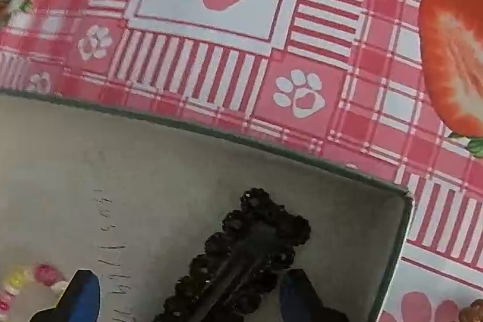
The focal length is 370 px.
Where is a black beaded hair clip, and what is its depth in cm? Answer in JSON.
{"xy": [242, 261], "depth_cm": 12.7}
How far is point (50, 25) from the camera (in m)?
0.18
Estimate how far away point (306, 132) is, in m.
0.13
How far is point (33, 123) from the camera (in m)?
0.17
